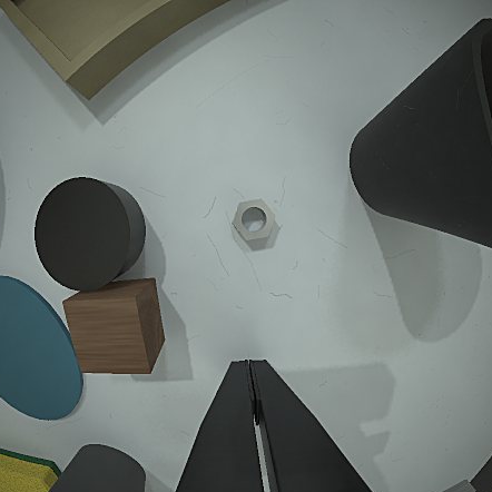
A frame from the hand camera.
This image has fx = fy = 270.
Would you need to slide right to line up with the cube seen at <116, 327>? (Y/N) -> N
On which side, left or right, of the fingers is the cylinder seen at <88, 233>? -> Left
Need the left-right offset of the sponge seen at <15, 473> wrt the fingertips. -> Left: 17.9cm
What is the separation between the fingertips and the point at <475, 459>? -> 34.7cm
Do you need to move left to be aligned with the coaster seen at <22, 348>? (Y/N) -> Y
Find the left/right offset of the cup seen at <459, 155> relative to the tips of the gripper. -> Right: 4.2cm
